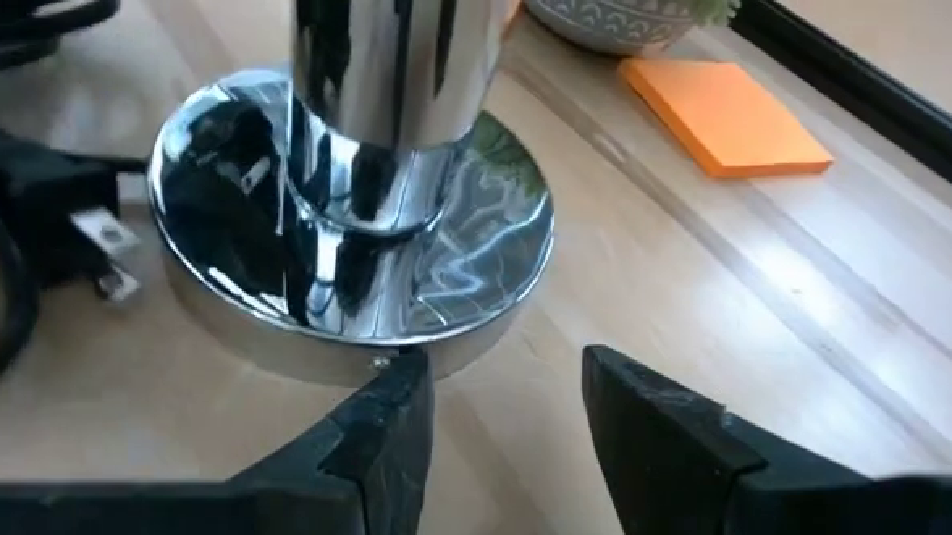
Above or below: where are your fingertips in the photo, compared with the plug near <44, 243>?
below
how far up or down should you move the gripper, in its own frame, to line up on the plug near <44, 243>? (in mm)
28 up
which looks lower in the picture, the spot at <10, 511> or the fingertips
the spot at <10, 511>
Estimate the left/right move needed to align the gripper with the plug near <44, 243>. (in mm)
96 left
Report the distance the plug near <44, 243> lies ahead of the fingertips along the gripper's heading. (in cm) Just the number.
0.7
